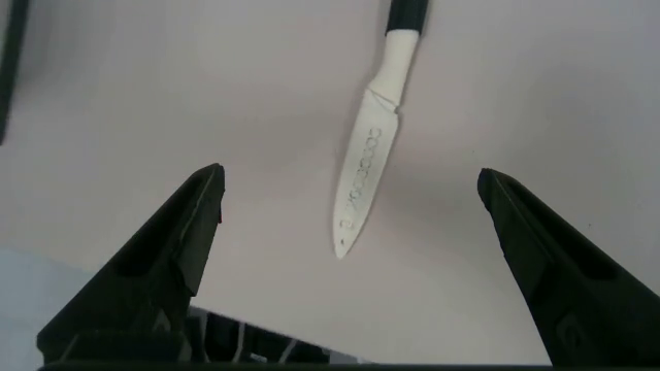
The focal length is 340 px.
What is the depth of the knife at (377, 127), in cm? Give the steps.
Physical size: about 2.9 cm
Edge pixels: (356, 121), (395, 132)
Size in pixels = sqrt((395 - 356)^2 + (132 - 121)^2) = 41 px
Depth = focal length * physical size / size in pixels = 340 * 2.9 / 41 = 24.0 cm
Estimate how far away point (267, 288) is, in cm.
25.8
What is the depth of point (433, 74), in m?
0.24
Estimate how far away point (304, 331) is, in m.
0.26
